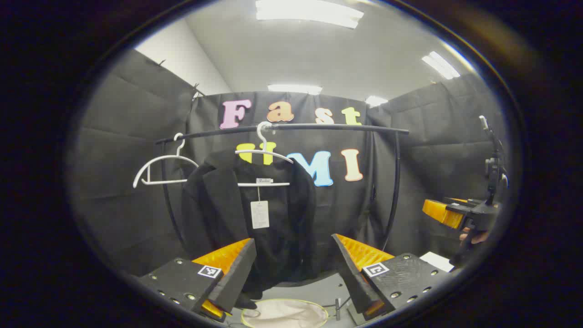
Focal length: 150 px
Input: Can you tell if the white paper tag seen at (x=255, y=214) is closer to the camera than the spot at pixel (x=289, y=150)? Reply YES or NO.
Output: YES.
Input: The curved dark rail seen at (x=298, y=127) or the spot at pixel (x=322, y=166): which one is nearer the camera?
Output: The curved dark rail seen at (x=298, y=127).
Input: Looking at this photo, what's the depth of the spot at pixel (x=309, y=79) in centimetres? A rough figure will do. Spell it out.
Output: Two hundred sixty-four centimetres.
Input: i need the depth for the spot at pixel (x=202, y=250)
[centimetres] A rough figure will do. Spell it out.
Output: Twenty-four centimetres.
